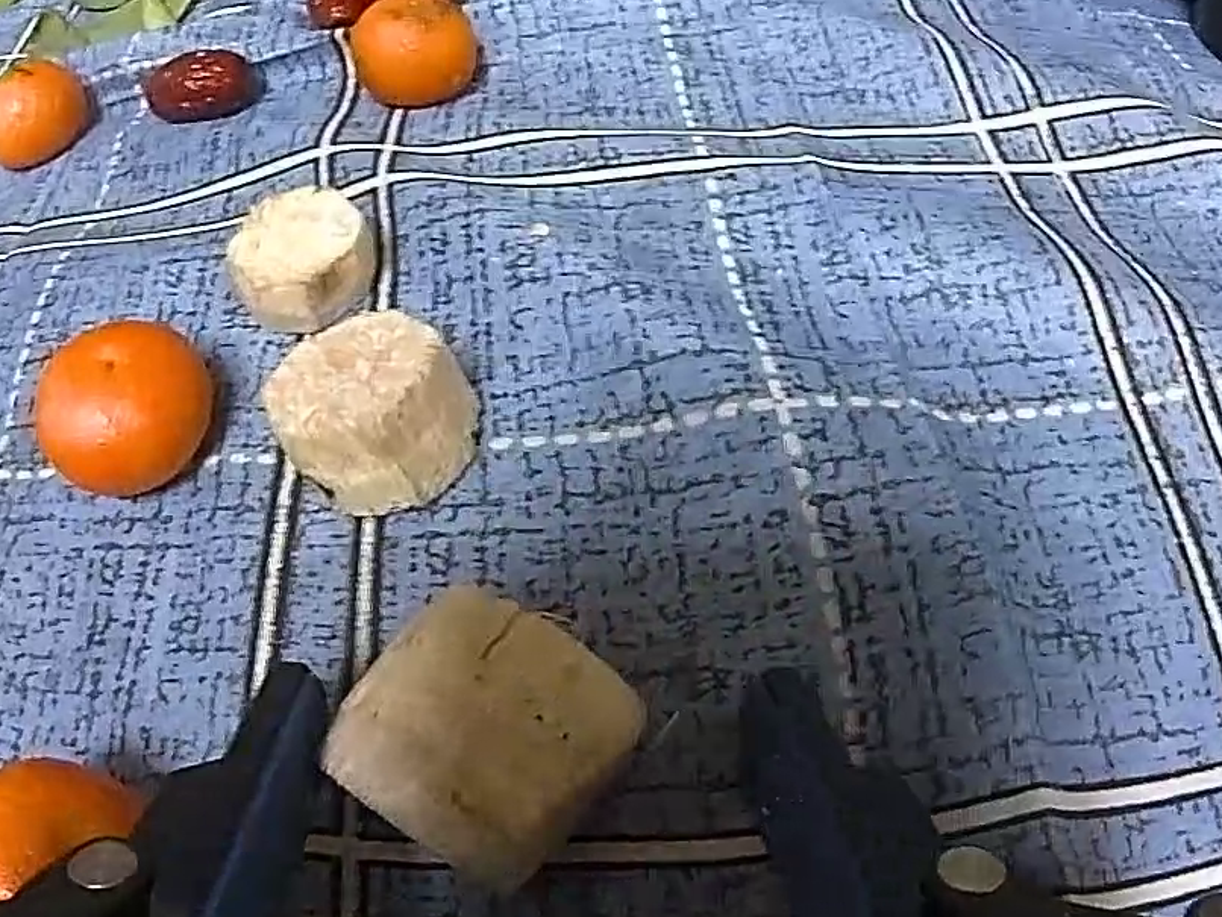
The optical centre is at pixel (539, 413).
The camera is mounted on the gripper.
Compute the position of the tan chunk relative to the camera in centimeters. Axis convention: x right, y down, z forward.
(-0.4, 3.3, 10.1)
